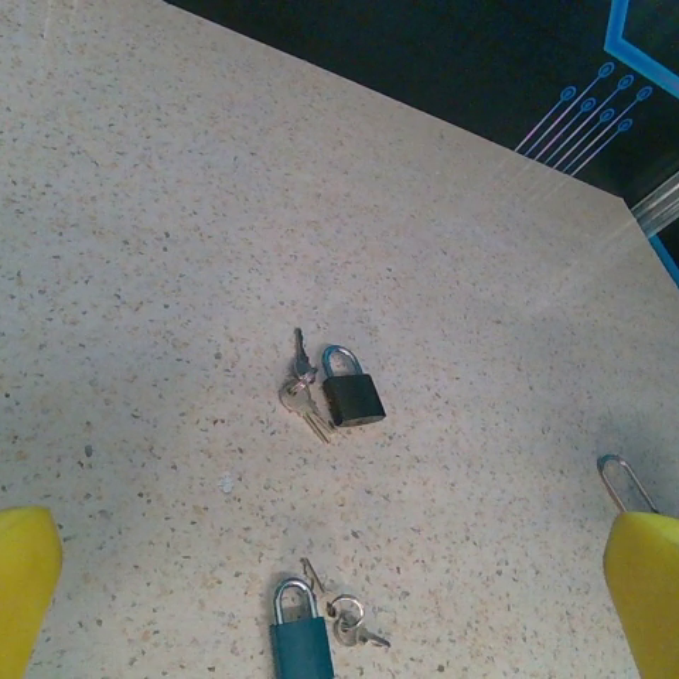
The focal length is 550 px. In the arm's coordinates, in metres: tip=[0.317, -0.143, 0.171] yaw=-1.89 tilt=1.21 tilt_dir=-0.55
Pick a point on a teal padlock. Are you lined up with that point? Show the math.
Teal padlock: pixel (299, 640)
Where the gripper would land, going straight down: (111, 664)
Error right in the image ≈ 0.072 m
Error up in the image ≈ 0.014 m
Image right, in the arm's axes = (cos(yaw), sin(yaw)) = (cos(-1.89), sin(-1.89)) = (-0.314, -0.949)
Image up, in the arm's axes = (-sin(yaw), cos(yaw)) = (0.949, -0.314)
Move = error right * image right + error up * image up = 0.072 * (-0.314, -0.949) + 0.014 * (0.949, -0.314) = (-0.009, -0.073) m
Target = tip + move = (0.317, -0.143) + (-0.009, -0.073) = (0.308, -0.216) m
Distance to move = sqrt((-0.009)^2 + (-0.073)^2) = 0.074 m
Lined up (within 0.02 m)? 0.074 >= 0.02, so no
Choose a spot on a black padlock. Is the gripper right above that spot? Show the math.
Black padlock: pixel (351, 389)
Where the gripper would land, going straight down: (111, 664)
Error right in the image ≈ 0.098 m
Error up in the image ≈ 0.145 m
Image right, in the arm's axes = (cos(yaw), sin(yaw)) = (cos(-1.89), sin(-1.89)) = (-0.314, -0.949)
Image up, in the arm's axes = (-sin(yaw), cos(yaw)) = (0.949, -0.314)
Move = error right * image right + error up * image up = 0.098 * (-0.314, -0.949) + 0.145 * (0.949, -0.314) = (0.107, -0.139) m
Target = tip + move = (0.317, -0.143) + (0.107, -0.139) = (0.424, -0.282) m
Distance to move = sqrt(0.107^2 + (-0.139)^2) = 0.175 m
Lined up (within 0.02 m)? 0.175 >= 0.02, so no
